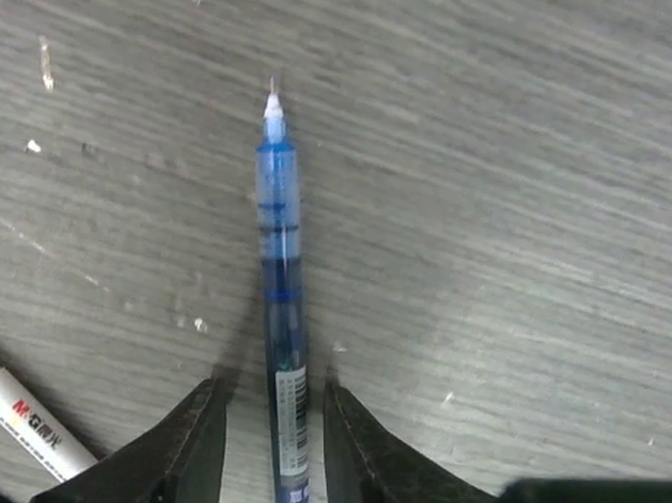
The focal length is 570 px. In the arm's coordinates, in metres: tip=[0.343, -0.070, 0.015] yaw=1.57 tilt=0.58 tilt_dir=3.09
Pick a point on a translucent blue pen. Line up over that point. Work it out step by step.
Translucent blue pen: at (277, 184)
Spot straight below the gripper: (271, 394)
Offset right in the picture ≈ 0.000 m
Offset up in the picture ≈ 0.053 m
Picture right, in the arm's axes = (cos(yaw), sin(yaw)) = (cos(1.57), sin(1.57)) = (0.001, 1.000)
Picture up, in the arm's axes = (-sin(yaw), cos(yaw)) = (-1.000, 0.001)
Move = offset right × picture right + offset up × picture up = 0.000 × (0.001, 1.000) + 0.053 × (-1.000, 0.001) = (-0.053, 0.000) m
Goal = tip + move = (0.343, -0.070) + (-0.053, 0.000) = (0.290, -0.070) m
Distance to move = √((-0.053)² + 0.000²) = 0.053 m
Lined up before moving (within 0.02 m)? 0.053 ≥ 0.02, so no
